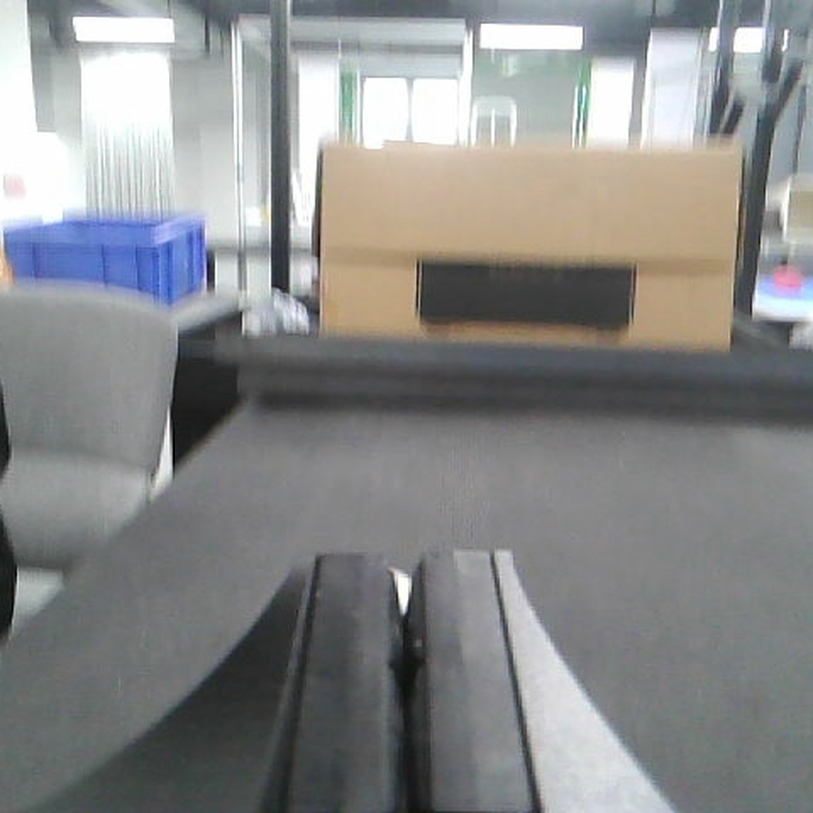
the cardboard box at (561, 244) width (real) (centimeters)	21
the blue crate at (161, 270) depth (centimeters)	159
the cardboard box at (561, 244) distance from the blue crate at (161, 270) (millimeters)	917
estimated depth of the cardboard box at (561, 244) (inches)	36
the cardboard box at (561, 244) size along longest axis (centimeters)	46
